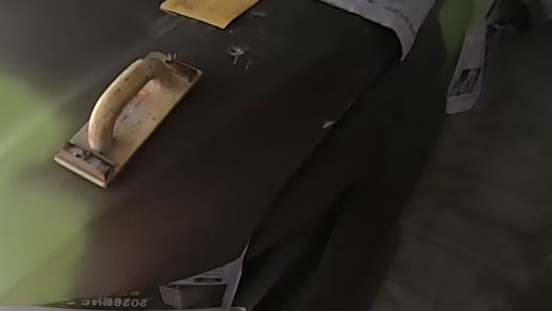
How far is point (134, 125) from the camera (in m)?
0.56
